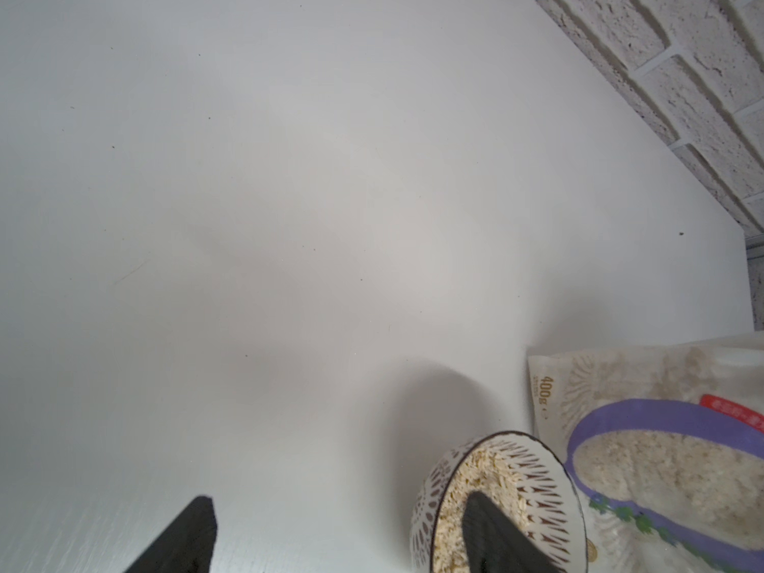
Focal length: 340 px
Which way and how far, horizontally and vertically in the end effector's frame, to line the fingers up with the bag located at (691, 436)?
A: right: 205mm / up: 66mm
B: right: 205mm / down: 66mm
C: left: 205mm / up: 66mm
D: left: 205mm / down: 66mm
B: right: 205mm / down: 66mm
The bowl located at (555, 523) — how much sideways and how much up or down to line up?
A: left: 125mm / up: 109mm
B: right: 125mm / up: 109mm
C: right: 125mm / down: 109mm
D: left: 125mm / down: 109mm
C: right: 125mm / down: 109mm
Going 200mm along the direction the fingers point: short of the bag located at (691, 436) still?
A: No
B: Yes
A: No
